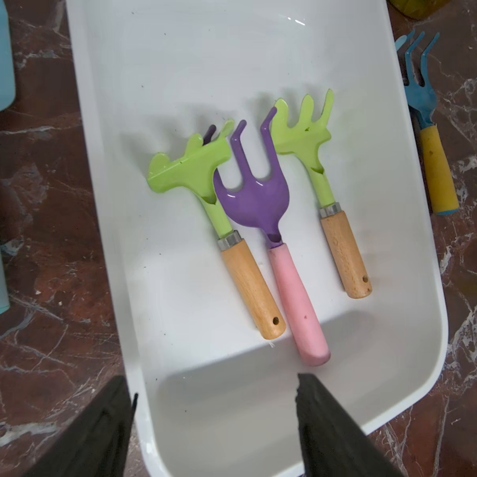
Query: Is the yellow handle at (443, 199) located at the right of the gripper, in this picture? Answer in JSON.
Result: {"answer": true}
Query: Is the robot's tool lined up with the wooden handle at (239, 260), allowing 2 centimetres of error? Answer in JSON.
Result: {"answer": false}
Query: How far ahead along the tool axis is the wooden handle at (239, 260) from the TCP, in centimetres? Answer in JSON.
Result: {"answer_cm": 11.9}
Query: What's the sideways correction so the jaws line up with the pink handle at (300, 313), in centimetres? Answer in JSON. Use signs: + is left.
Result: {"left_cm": -7.4}
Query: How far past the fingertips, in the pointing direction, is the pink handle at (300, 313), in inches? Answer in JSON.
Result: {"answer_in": 4.4}
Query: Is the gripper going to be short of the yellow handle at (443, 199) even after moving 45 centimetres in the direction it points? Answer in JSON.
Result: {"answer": false}
